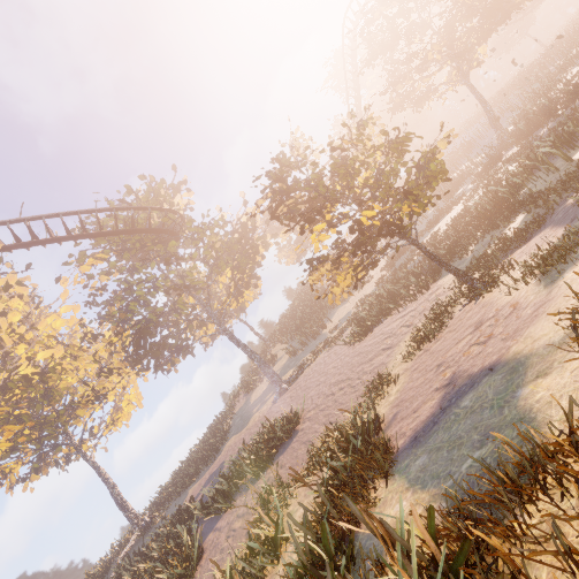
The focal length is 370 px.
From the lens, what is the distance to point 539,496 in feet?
10.6

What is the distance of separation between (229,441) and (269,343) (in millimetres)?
16682

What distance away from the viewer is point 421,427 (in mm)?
6868

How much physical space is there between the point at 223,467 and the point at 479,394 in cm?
2007

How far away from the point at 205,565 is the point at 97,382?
72.0 ft

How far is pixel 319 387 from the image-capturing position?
58.3 ft

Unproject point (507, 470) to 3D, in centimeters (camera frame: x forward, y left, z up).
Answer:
(340, -200, -168)

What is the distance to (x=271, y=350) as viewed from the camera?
39.6 m

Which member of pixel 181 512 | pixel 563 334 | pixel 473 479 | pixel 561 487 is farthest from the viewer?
pixel 181 512

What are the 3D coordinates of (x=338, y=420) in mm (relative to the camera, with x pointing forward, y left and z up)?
(11909, -1595, -4340)

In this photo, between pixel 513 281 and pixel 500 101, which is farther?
pixel 500 101

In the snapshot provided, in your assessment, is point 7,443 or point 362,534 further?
point 7,443

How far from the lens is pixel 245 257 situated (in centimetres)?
2754

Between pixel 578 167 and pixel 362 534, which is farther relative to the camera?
pixel 578 167

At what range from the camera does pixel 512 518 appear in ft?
10.6

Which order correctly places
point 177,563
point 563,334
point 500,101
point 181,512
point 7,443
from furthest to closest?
point 500,101, point 7,443, point 181,512, point 177,563, point 563,334

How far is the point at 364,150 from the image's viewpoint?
10882 mm

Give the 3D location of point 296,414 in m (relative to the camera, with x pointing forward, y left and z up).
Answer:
(15.16, -0.26, -5.30)

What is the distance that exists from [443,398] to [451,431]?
1447 mm

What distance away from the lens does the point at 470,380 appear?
6.68 m

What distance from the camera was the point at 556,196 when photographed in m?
11.4

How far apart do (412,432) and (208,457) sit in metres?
25.4

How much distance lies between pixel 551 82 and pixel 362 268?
28252 millimetres
